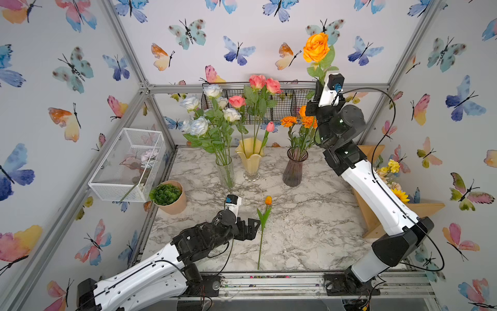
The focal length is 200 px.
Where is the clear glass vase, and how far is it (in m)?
(226, 174), 0.978 m
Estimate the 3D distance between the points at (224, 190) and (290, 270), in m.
0.490
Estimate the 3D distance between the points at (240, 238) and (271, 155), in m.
0.656
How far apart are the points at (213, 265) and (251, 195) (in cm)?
36.4
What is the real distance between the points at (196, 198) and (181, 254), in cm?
53.9
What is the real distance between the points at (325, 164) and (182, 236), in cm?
89.3
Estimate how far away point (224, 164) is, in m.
0.953
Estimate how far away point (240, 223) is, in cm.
63.2
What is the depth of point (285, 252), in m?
0.839
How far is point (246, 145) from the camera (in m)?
0.968
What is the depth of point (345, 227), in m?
0.910
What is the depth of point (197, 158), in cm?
118.2
